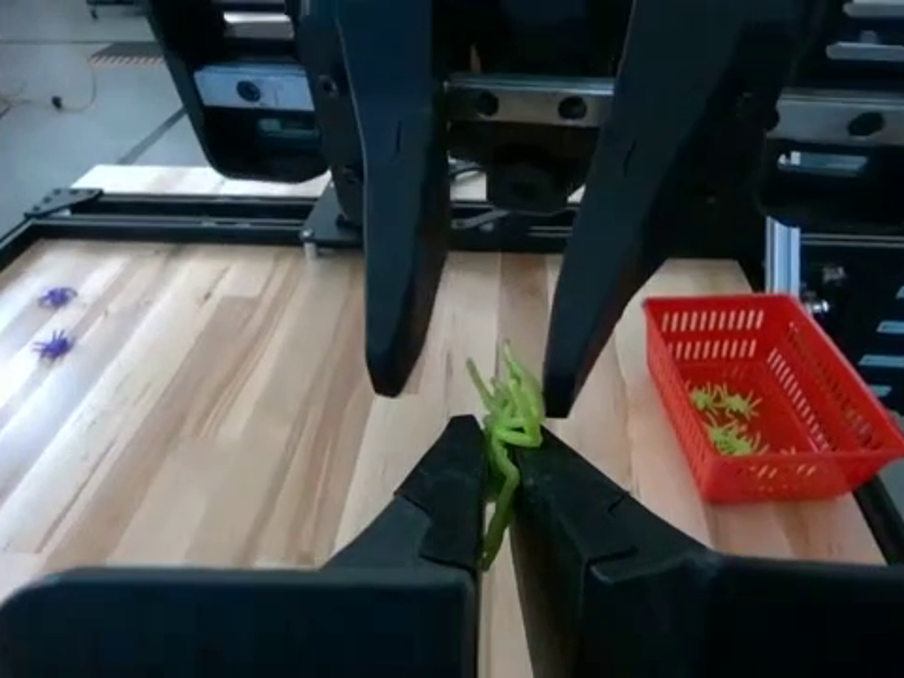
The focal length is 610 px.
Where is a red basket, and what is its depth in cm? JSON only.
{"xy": [767, 394], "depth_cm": 44.9}
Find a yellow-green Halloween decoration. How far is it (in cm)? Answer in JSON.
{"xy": [503, 432], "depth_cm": 9.6}
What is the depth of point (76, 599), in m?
0.03
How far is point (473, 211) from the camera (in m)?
0.64
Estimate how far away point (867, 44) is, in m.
0.12
